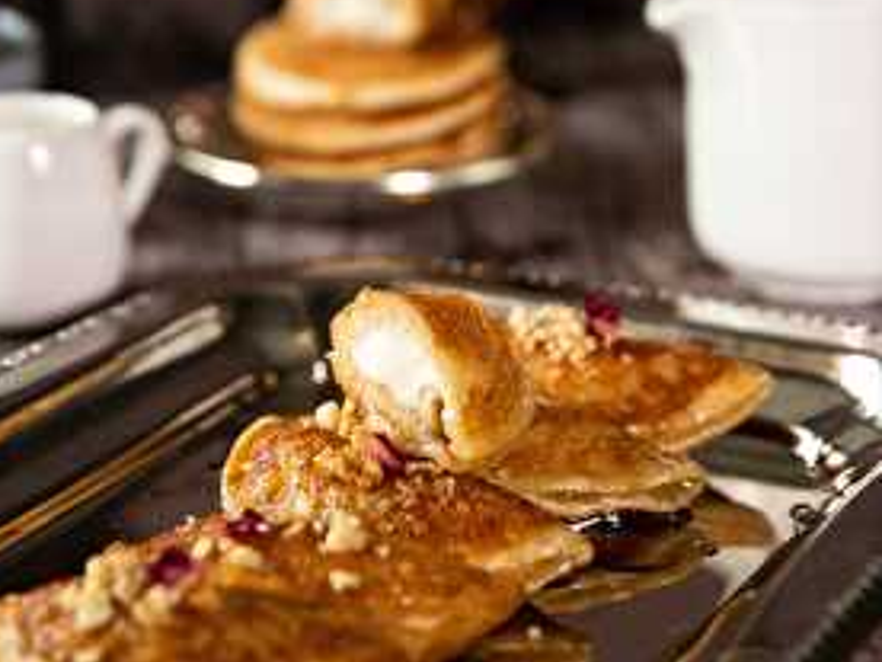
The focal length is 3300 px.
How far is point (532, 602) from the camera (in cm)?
74.8
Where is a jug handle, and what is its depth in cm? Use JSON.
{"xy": [135, 151], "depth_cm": 98.8}
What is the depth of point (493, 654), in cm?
72.9
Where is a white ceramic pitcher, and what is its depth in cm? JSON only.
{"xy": [30, 206], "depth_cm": 90.9}
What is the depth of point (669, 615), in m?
0.74
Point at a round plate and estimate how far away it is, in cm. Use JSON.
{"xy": [401, 183], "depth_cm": 98.1}
